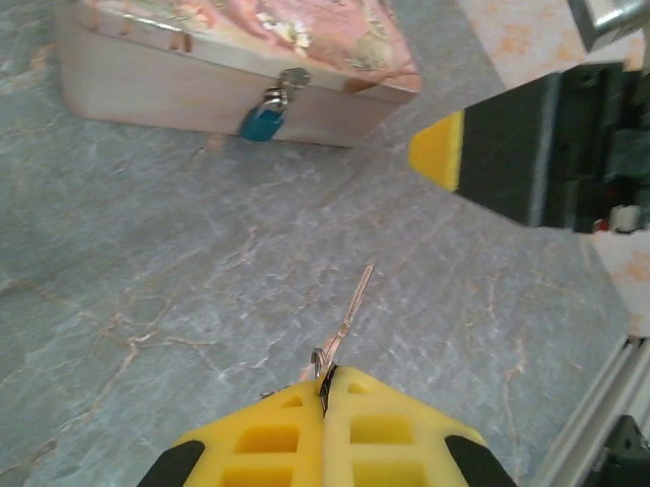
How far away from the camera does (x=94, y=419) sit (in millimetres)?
194

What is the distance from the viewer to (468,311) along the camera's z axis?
1.267ft

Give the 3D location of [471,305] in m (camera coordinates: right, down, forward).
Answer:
(0.149, 0.061, 0.392)

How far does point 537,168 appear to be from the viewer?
15.7cm

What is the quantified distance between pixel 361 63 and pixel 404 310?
0.20 meters

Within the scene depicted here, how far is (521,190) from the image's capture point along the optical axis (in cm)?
16.2

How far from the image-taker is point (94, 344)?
20.5 centimetres

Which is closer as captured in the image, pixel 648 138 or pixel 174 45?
pixel 648 138

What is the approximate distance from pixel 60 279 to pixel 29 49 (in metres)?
0.15

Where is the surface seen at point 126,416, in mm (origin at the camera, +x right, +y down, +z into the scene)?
(-99, 88, 202)

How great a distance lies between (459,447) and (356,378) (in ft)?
0.10

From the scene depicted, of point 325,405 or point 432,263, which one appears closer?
point 325,405

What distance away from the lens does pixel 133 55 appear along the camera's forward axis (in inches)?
8.12

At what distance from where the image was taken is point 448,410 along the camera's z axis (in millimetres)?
326

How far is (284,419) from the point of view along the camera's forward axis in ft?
0.23

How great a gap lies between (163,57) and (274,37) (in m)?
0.07

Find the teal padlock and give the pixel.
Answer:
[262,122]

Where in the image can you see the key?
(356, 300)

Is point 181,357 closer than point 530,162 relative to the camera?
No
